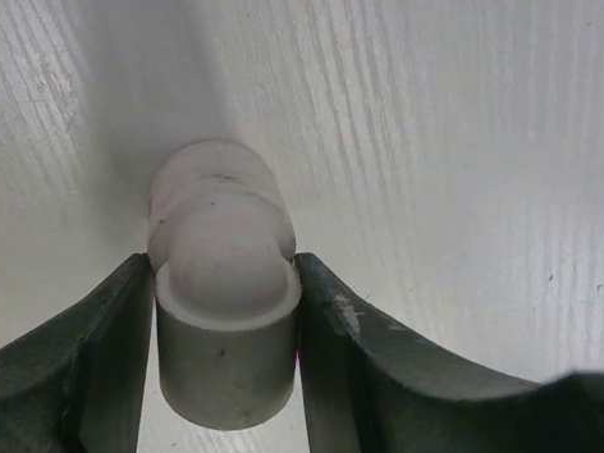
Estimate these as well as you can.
Set the gripper width for the white elbow pipe fitting: how wide is it?
Options: 14 millimeters | 66 millimeters | 7 millimeters | 31 millimeters
-> 31 millimeters
Length of the white elbow pipe fitting (longest side)?
Options: 72 millimeters | 37 millimeters
-> 72 millimeters
camera to the white elbow pipe fitting distance pls
Options: 116 millimeters | 54 millimeters
-> 116 millimeters
